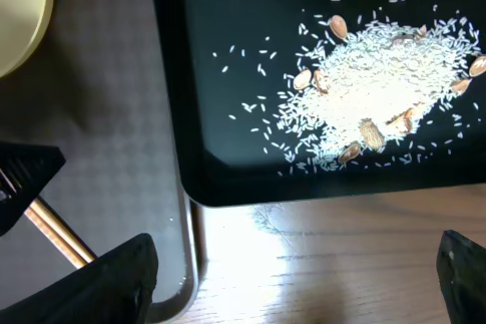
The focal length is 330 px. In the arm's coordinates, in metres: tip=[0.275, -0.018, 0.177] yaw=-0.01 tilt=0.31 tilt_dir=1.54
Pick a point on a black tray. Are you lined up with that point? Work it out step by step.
Black tray: at (236, 14)
Going straight down, the gripper lands at: (290, 156)
Gap right in the image ≈ -0.043 m
Gap up in the image ≈ 0.117 m
Image right, in the arm's axes = (cos(yaw), sin(yaw)) = (cos(-0.01), sin(-0.01)) = (1.000, -0.010)
Image up, in the arm's axes = (-sin(yaw), cos(yaw)) = (0.010, 1.000)
Move = gap right × image right + gap up × image up = -0.043 × (1.000, -0.010) + 0.117 × (0.010, 1.000) = (-0.042, 0.117) m
New position = tip + move = (0.275, -0.018) + (-0.042, 0.117) = (0.233, 0.099) m
Distance to move = √((-0.042)² + 0.117²) = 0.124 m
Lined up (within 0.02 m)? 0.124 ≥ 0.02, so no
